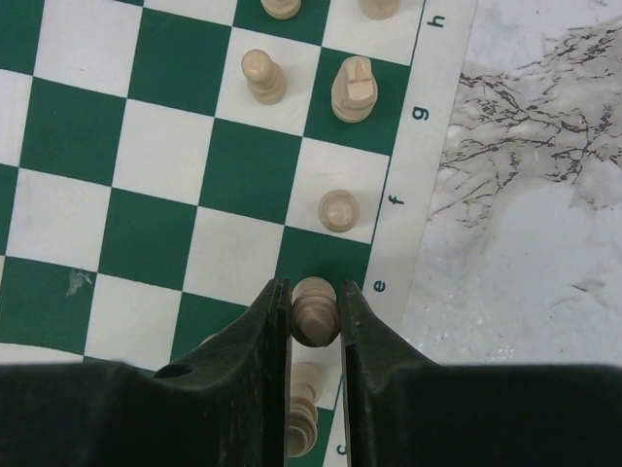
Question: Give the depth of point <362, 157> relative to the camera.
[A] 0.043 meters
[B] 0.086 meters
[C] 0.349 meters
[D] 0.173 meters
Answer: D

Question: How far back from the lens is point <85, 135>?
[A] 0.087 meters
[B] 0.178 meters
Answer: B

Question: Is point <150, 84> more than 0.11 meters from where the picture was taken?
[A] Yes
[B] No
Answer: A

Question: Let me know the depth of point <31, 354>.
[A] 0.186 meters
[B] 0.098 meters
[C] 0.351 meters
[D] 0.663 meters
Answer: A

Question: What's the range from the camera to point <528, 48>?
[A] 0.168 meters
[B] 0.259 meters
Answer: A

